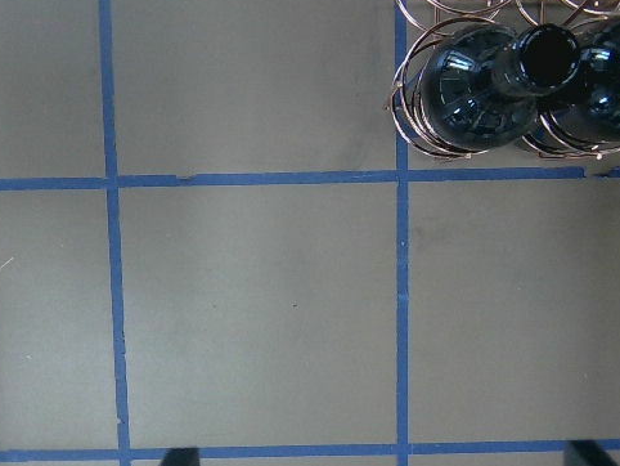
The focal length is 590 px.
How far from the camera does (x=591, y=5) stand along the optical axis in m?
0.476

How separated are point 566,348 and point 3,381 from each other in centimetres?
49.2

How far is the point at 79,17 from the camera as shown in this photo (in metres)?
0.498

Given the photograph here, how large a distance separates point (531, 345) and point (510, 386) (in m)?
0.041

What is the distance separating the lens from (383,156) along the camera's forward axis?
0.497 meters

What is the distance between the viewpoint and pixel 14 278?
1.712 feet

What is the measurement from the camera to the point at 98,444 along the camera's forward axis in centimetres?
53.3

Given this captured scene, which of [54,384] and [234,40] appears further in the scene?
[54,384]

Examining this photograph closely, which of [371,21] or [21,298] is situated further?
[21,298]

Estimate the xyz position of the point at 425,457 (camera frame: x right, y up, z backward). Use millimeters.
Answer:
(102, -198, -521)

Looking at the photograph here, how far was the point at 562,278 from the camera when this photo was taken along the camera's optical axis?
1.641 feet

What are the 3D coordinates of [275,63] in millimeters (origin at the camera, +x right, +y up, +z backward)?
(-28, 140, -494)

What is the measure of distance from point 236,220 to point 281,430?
0.189 m

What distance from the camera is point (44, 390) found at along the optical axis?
0.531 meters

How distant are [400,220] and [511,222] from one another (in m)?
0.094

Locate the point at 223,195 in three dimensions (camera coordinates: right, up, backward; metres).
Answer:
(-0.073, 0.032, -0.507)

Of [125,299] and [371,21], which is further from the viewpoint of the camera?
[125,299]

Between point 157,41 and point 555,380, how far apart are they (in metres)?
0.444

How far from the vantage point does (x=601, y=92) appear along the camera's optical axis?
32.5cm

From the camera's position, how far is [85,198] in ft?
1.682

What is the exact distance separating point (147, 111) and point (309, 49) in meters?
0.144
